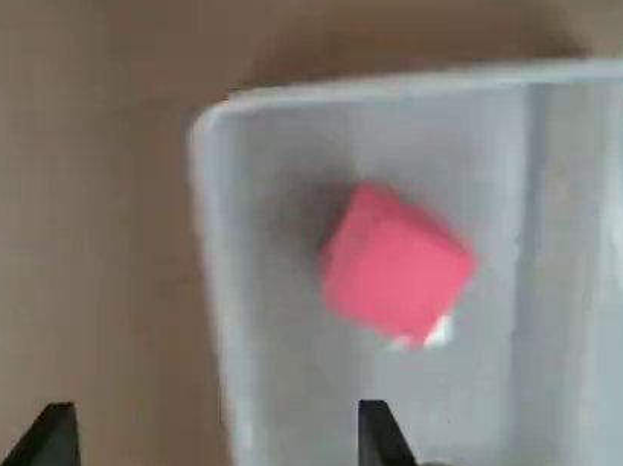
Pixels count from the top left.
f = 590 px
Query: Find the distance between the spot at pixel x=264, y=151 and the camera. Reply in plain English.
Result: The spot at pixel x=264, y=151 appears at a camera distance of 34.3 cm.
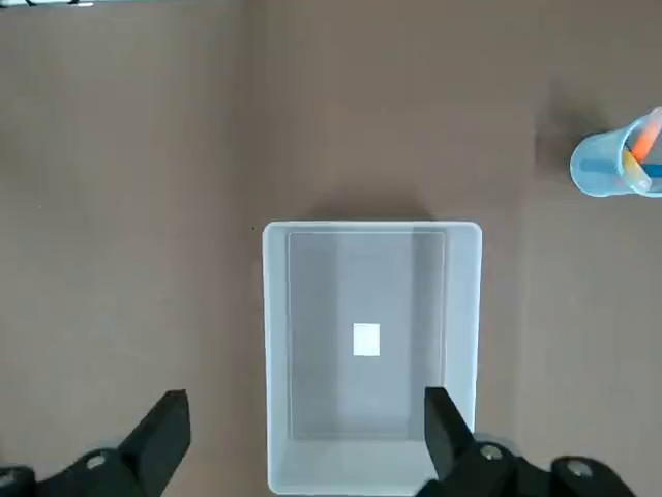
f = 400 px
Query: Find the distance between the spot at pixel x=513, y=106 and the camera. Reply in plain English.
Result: The spot at pixel x=513, y=106 appears at a camera distance of 51.5 cm.
